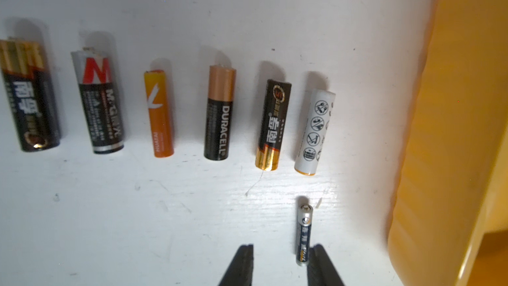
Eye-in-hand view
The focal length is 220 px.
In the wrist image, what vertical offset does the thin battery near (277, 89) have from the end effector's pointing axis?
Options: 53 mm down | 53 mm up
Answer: 53 mm up
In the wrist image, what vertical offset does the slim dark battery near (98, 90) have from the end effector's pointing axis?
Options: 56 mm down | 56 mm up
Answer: 56 mm up
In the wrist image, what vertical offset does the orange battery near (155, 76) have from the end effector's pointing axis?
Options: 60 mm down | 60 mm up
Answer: 60 mm up
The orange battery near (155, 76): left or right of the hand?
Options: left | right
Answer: left
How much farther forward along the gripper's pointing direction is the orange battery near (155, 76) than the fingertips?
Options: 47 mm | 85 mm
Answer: 47 mm
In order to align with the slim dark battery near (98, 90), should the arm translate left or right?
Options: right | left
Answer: left
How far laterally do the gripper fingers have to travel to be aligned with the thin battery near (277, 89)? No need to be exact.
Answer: 3 mm left.
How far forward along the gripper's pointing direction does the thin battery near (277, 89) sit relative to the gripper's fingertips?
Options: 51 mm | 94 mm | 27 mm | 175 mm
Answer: 51 mm
